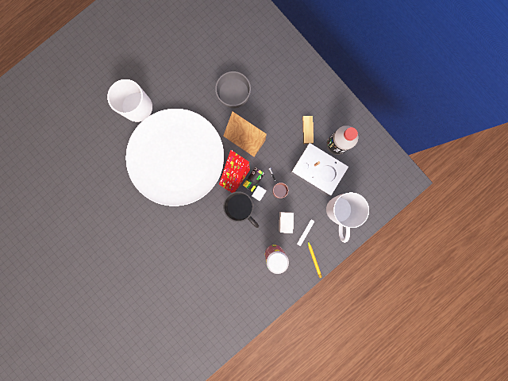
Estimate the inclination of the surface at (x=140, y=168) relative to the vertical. About 71 deg
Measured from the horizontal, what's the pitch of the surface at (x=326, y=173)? About 0 deg
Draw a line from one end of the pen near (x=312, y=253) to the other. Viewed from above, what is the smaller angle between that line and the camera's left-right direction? About 71 deg
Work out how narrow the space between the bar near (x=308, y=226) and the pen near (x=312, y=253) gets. About 1 cm
